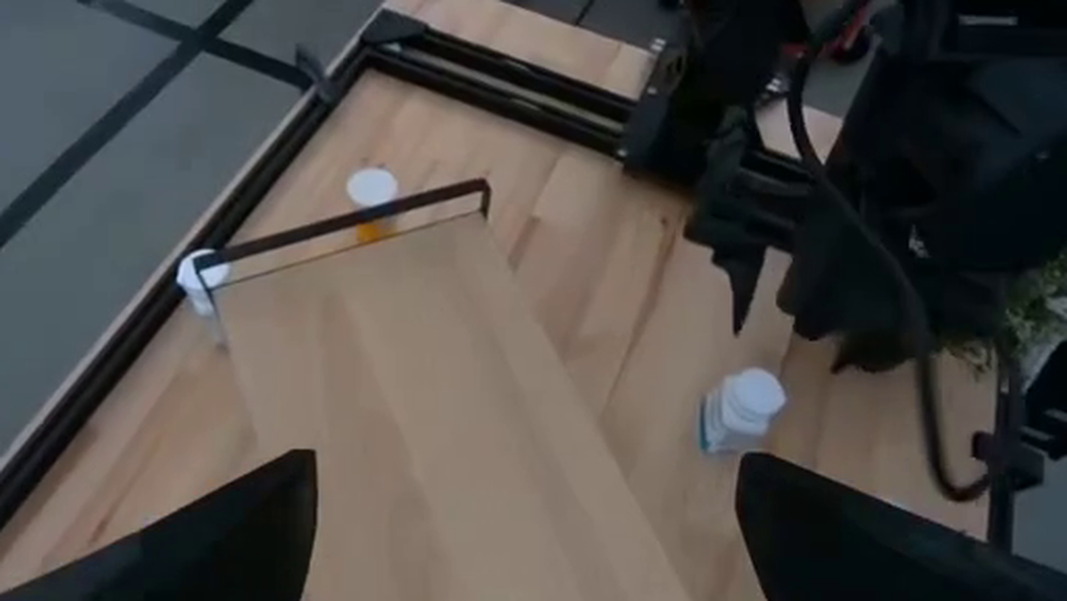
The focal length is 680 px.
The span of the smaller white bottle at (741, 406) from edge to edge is 5.2cm.
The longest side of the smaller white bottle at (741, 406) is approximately 8.4cm.
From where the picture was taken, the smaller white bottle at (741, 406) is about 53.0cm away.
